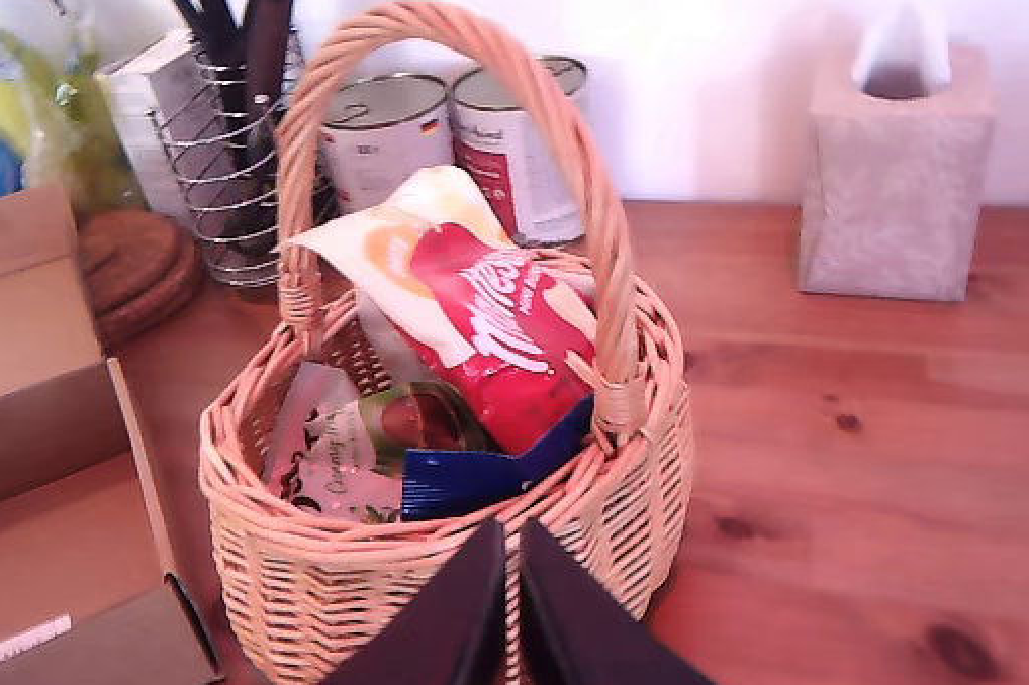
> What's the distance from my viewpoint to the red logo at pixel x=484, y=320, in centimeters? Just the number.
35.2
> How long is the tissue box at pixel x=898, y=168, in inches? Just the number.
6.9
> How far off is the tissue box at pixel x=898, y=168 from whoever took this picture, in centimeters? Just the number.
52.8
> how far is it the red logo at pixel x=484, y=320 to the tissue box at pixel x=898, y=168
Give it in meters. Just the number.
0.309
